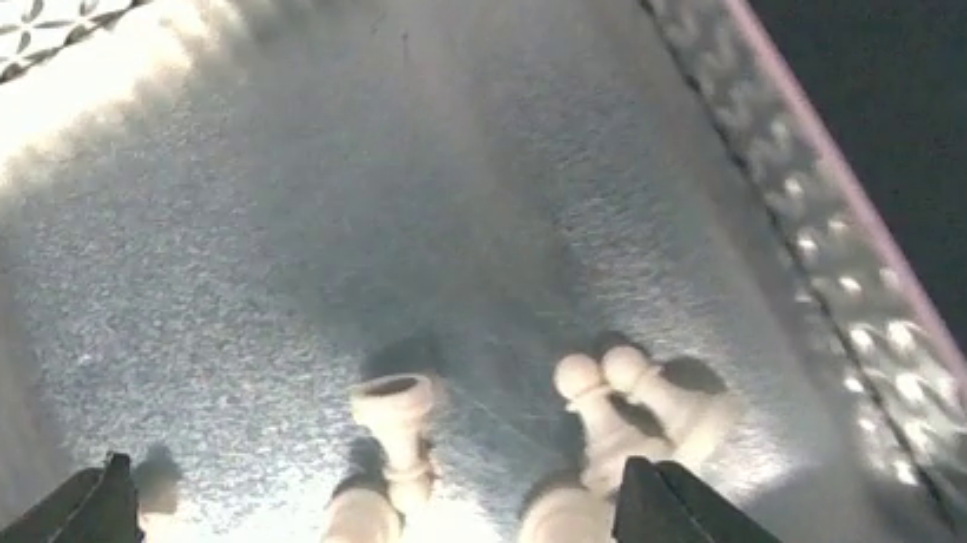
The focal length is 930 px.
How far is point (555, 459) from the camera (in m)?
0.171
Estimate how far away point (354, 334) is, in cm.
18.2
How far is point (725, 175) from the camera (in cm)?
17.1
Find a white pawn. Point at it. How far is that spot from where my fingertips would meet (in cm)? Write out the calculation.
Where the fingertips would meet: pixel (378, 513), depth ≈ 9.6 cm
White pawn: pixel (694, 419), depth ≈ 15.4 cm
Forward = object depth - fingertip depth = 15.4 - 9.6 = 5.8 cm
Right of the fingertips ≈ 5.5 cm
Down from the fingertips ≈ 0.5 cm
Total distance = sqrt(forward^2 + right^2 + down^2) = sqrt(5.8^2 + 5.5^2 + 0.5^2) = 8.0 cm
